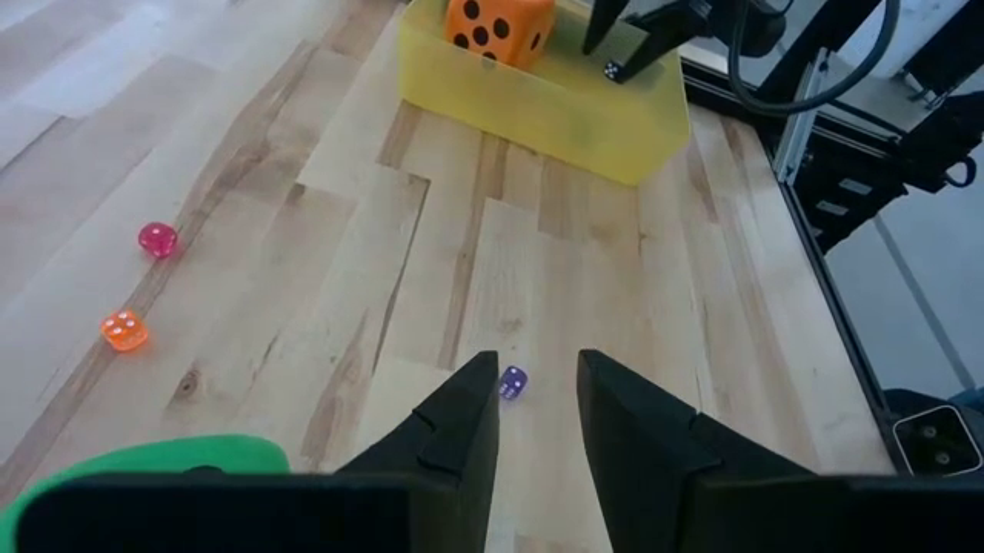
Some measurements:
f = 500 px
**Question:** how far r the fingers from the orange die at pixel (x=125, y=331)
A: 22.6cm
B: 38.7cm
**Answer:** A: 22.6cm

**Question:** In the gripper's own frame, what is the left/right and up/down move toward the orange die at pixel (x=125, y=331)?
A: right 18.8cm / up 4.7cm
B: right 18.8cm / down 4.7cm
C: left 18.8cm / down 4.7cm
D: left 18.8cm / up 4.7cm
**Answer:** C: left 18.8cm / down 4.7cm

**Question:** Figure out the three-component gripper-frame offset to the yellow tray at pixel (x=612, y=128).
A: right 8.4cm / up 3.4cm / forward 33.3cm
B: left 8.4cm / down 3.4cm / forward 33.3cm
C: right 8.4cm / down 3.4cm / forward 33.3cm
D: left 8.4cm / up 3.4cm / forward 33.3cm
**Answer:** A: right 8.4cm / up 3.4cm / forward 33.3cm

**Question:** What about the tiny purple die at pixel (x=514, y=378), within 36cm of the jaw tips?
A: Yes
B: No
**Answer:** A: Yes

